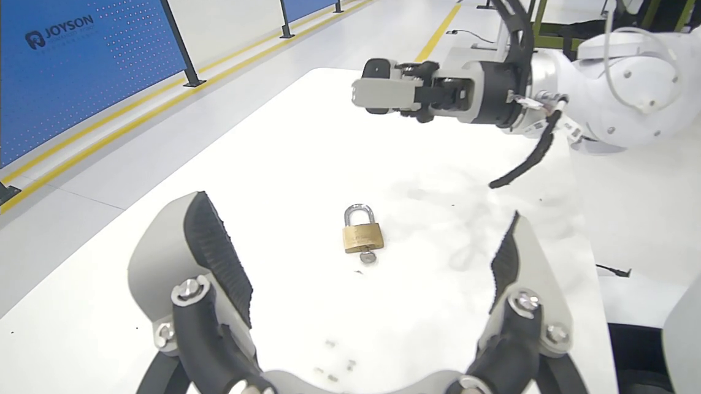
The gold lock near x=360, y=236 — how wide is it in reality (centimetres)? Around 4.2 centimetres, I'd say.
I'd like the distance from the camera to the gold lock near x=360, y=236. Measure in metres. The camera is 0.335 metres from the gold lock near x=360, y=236.
